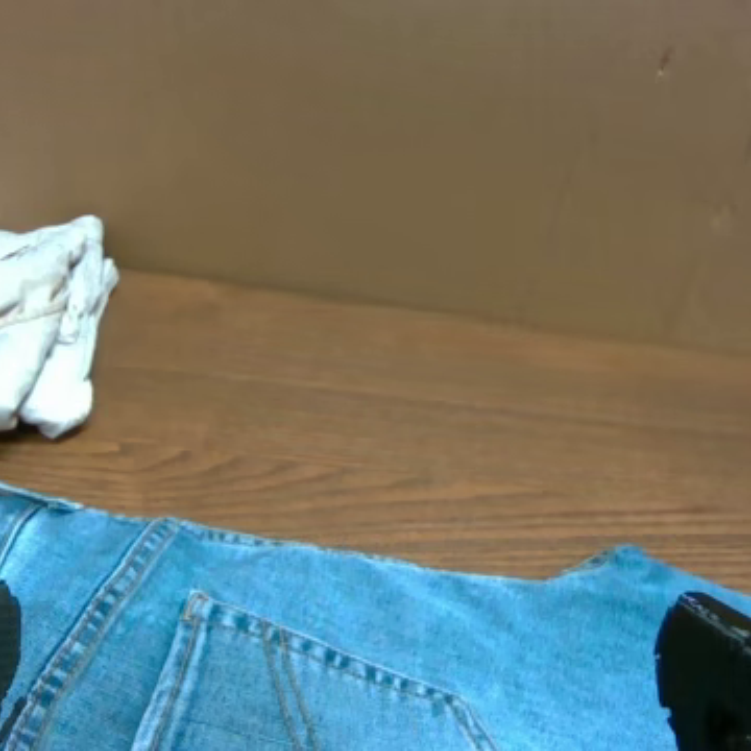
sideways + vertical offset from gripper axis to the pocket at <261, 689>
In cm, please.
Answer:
3.2 cm left and 14.5 cm down.
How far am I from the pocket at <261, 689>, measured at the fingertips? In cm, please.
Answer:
18.2 cm.
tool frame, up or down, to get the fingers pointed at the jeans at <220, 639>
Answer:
Down.
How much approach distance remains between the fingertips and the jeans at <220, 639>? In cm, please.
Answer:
12.7 cm.
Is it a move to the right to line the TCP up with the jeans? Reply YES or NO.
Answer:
NO.
